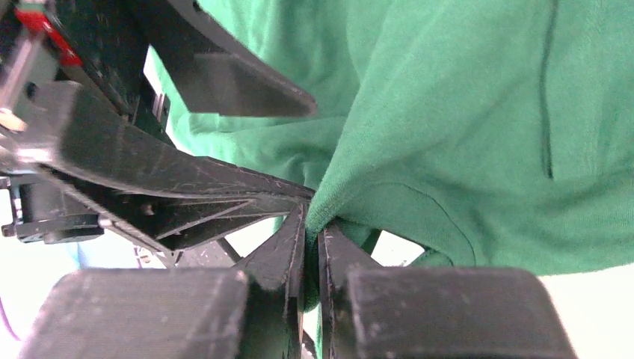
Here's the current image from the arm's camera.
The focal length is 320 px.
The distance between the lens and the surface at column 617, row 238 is one hundred fifty-eight millimetres.
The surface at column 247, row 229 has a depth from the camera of three hundred forty millimetres.
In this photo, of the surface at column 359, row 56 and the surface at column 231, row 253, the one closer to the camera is the surface at column 359, row 56.
